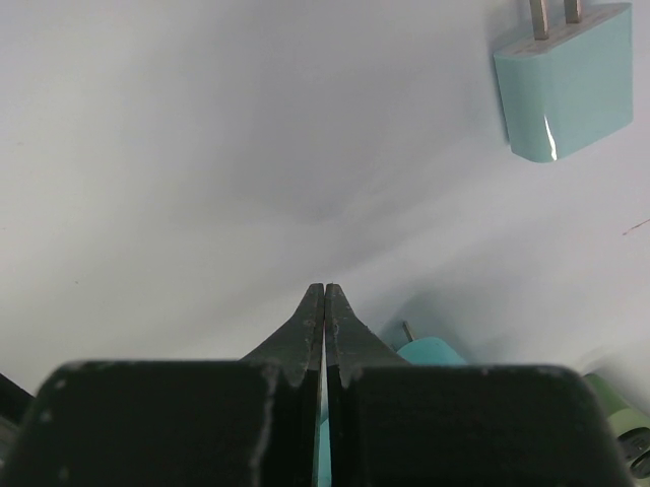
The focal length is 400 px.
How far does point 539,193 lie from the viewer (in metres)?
0.186

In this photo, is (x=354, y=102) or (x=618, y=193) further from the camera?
(x=618, y=193)

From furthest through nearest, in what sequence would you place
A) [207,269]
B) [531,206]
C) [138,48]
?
1. [531,206]
2. [207,269]
3. [138,48]

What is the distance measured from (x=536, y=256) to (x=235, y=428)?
0.688 ft

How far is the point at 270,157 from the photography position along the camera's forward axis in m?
0.151

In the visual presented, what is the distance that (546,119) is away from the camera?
14.1 cm

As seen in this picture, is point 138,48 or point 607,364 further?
point 607,364

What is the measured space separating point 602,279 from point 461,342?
0.089 metres

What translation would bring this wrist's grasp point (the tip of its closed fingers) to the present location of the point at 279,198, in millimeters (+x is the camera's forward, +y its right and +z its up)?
(10, -18, 37)

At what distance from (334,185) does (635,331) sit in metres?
0.234

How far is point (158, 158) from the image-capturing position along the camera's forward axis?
14.2 cm

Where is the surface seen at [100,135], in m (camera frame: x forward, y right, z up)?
(0.134, -0.078, 0.038)

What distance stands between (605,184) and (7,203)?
0.255m

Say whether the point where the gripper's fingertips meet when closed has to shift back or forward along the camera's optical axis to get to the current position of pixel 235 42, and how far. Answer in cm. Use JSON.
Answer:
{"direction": "back", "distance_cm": 2.0}

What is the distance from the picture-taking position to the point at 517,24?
0.146 metres

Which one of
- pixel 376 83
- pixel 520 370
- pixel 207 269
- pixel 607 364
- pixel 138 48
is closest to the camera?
pixel 520 370

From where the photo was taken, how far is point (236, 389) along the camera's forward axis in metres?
0.033

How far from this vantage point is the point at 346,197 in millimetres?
166

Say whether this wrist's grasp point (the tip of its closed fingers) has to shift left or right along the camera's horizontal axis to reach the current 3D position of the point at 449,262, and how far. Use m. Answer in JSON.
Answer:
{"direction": "right", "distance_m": 0.061}

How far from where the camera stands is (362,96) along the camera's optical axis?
14.7 centimetres

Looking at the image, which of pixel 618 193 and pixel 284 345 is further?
pixel 618 193

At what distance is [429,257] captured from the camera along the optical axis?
190 mm

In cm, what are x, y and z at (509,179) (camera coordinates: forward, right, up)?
(17.8, 8.2, 3.1)

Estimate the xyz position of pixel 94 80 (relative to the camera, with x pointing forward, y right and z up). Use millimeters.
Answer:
(126, -75, 53)

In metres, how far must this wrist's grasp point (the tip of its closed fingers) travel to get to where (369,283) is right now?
0.046

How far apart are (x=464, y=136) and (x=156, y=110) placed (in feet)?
0.388
